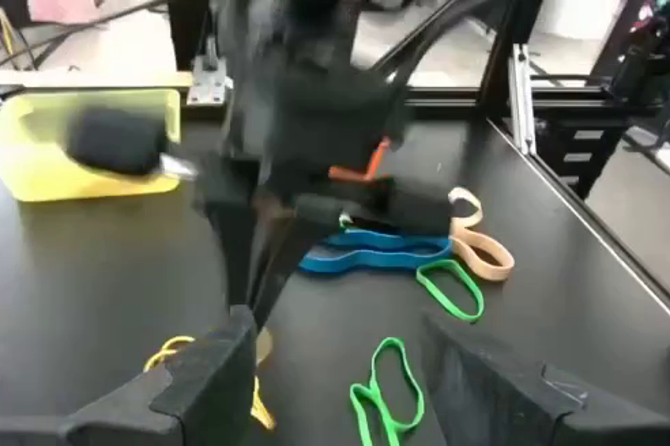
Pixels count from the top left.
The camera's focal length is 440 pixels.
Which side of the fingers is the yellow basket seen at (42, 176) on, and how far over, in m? 0.268 m left.
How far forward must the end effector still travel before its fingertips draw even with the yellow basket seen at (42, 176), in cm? 33.9 cm.
